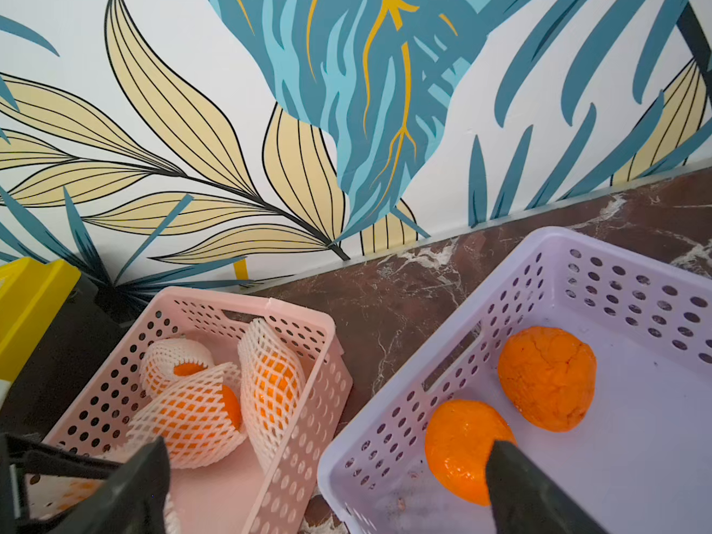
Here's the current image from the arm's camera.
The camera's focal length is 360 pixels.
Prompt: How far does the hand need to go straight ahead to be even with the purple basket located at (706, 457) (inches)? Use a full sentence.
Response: The along-axis distance from the fingertips to the purple basket located at (706, 457) works out to 3.6 inches.

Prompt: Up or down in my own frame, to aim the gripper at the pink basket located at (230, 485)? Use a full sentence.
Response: For pointing at the pink basket located at (230, 485), the required vertical shift in the gripper's own frame is down.

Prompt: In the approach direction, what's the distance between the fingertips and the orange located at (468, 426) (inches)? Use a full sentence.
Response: The gripper's remaining advance to be level with the orange located at (468, 426) is 4.5 inches.

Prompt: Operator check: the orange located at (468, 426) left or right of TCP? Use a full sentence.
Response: From the hand's current position, the orange located at (468, 426) is to the right.

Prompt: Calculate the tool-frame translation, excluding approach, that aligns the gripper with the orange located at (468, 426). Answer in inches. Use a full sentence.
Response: The sideways and vertical offset from the gripper's axis to the orange located at (468, 426) is 3.9 inches right and 5.0 inches down.

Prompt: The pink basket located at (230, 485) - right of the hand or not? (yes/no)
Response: no

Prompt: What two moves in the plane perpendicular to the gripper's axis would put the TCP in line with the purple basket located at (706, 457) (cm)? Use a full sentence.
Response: To line the gripper up with the purple basket located at (706, 457) in its own frame, it should move 24.3 centimetres right and 12.5 centimetres down.

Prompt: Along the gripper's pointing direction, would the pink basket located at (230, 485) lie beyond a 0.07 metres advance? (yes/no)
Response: yes

